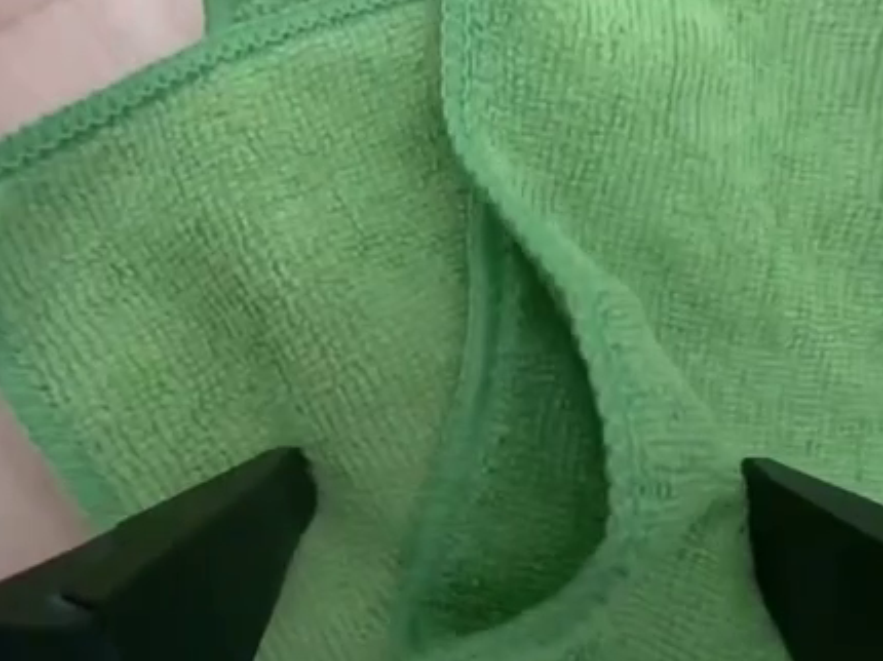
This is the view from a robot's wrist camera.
Query: What's the distance to the loose green towel near (518,403) from the camera position?
1: 10.3 centimetres 2: 7.2 centimetres
Result: 1: 10.3 centimetres
